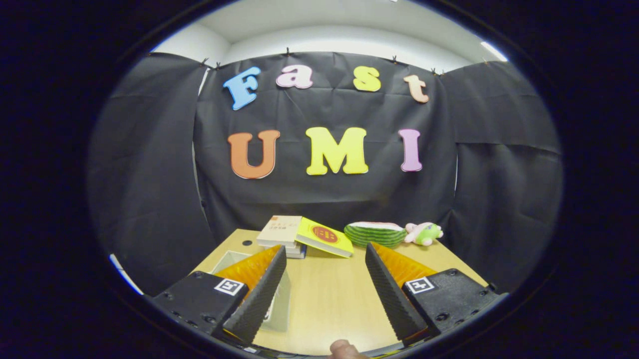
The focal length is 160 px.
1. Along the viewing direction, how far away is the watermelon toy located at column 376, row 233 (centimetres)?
68.7 cm from the camera.
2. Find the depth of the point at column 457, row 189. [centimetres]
That's 95.9 cm.
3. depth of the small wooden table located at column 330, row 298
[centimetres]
41.3 cm, roughly.
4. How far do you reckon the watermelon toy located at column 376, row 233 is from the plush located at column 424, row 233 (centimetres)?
Estimated: 25.1 cm.
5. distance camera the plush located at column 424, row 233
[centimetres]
Somewhere near 65.5 cm.
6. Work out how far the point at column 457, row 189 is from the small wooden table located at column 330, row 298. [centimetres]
My estimate is 120.9 cm.
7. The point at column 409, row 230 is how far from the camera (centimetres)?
About 81.8 cm from the camera.
